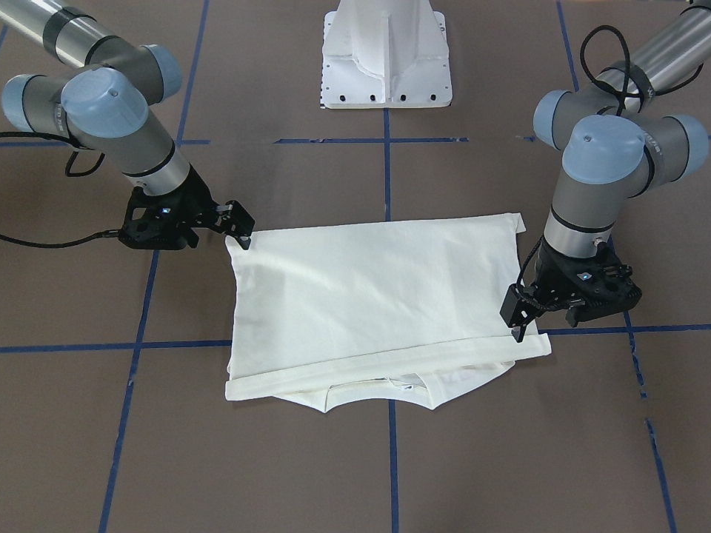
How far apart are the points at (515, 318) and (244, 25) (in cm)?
89.7
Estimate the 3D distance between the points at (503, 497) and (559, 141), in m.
0.512
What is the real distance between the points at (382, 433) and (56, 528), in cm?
45.9
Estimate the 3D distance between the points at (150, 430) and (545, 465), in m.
0.587
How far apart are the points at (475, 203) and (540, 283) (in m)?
0.327
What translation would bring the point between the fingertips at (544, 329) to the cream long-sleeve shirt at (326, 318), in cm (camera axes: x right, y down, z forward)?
-33.5, -0.9, 7.8
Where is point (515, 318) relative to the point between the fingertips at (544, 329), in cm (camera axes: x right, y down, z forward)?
-5.5, -2.3, -6.7
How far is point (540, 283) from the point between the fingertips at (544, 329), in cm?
11.9
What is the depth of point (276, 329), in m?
0.821
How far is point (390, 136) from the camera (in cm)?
100.5
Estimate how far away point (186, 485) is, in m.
0.729
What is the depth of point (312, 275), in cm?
85.5
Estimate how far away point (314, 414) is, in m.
0.778
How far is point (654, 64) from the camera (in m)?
0.684
